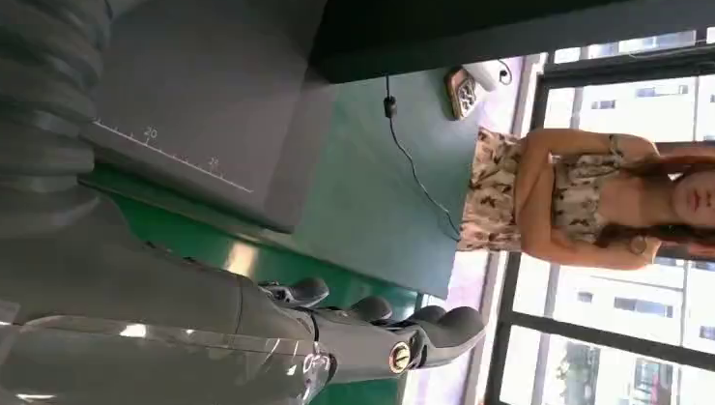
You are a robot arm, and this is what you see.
Q1. how much farther is the point at (x=356, y=227) compared to the point at (x=163, y=45)
(in centimetres) No need to be exact.
A1. about 22cm

Q2. Distance, the person at (x=593, y=195) to the point at (x=344, y=403) (centimetres)? No need to be exact.
A2. about 79cm

Q3. Camera distance of the person at (x=593, y=195) (centimetres)? No need to be exact.
A3. about 99cm

Q4. what depth is the point at (x=348, y=209) at
(in centimetres) No need to be exact.
A4. about 49cm

Q5. Is the point at (x=507, y=231) further back in the scene than the point at (x=344, y=403)?
A5. yes

Q6. How far is the point at (x=541, y=30) from where the picture was taken (centimetres)? No need to be exact.
A6. about 26cm

Q7. The point at (x=348, y=209) from the point at (x=541, y=30), distance (centimetres)? No need to be exact.
A7. about 29cm

Q8. how far between the point at (x=336, y=116) and the point at (x=507, y=231)
(in centimetres) No need to be exact.
A8. about 82cm

